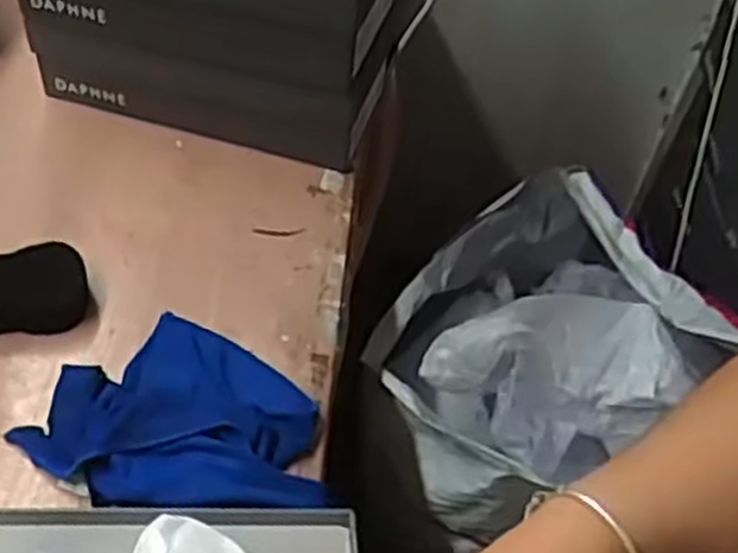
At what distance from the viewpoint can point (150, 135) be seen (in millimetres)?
794

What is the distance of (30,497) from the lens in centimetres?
58.4

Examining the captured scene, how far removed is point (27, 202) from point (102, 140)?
9.5 centimetres

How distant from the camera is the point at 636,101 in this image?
1.242 metres

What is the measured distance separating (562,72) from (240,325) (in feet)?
2.214

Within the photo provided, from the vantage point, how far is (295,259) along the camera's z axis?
0.719m

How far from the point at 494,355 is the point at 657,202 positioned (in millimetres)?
569

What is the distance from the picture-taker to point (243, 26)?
0.666 meters

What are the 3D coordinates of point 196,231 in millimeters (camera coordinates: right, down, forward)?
(-138, -36, 726)

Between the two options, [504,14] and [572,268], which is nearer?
[572,268]

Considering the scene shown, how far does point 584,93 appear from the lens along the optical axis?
1.222 metres

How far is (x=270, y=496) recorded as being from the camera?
0.580 metres

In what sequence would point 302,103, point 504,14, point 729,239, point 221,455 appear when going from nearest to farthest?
point 221,455, point 302,103, point 729,239, point 504,14

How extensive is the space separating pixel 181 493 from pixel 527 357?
307mm

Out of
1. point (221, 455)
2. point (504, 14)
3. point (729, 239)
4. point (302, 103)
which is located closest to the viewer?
point (221, 455)

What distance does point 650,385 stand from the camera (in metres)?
0.764

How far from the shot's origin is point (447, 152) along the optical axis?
122.7 cm

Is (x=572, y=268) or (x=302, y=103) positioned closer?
(x=302, y=103)

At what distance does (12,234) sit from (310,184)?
9.87 inches

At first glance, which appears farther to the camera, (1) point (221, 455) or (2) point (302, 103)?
(2) point (302, 103)

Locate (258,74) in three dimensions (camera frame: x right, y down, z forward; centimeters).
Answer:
(-8.5, -15.6, 69.6)

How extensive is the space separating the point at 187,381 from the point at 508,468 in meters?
0.232

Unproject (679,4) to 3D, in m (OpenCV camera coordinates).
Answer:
(0.346, -0.321, 1.161)
